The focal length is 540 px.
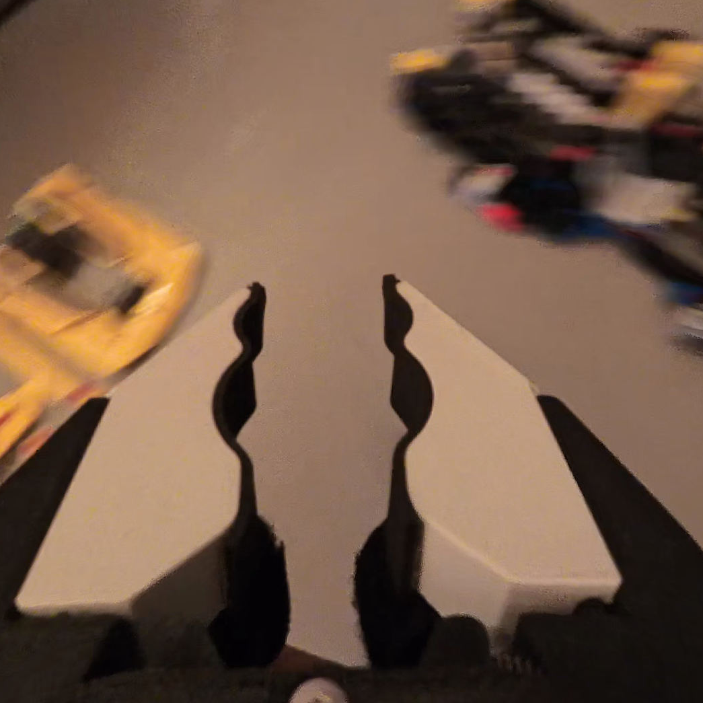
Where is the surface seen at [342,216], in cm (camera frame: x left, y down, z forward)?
(0.5, -6.6, 25.9)

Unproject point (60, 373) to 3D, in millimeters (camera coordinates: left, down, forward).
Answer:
(134, 9, 242)

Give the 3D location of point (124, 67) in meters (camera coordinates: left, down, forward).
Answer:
(0.123, -0.153, 0.280)

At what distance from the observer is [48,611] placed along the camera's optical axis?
61mm

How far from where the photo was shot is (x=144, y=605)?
0.206 feet

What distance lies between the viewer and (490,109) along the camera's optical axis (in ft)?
0.782

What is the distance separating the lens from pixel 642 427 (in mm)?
235

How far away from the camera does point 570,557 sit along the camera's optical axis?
7.0 cm

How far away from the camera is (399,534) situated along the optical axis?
8.1 centimetres

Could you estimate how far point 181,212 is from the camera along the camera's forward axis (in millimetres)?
263

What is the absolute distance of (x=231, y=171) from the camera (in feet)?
0.874

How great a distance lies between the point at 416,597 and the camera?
0.227 metres

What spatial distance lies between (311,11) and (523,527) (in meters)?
0.295
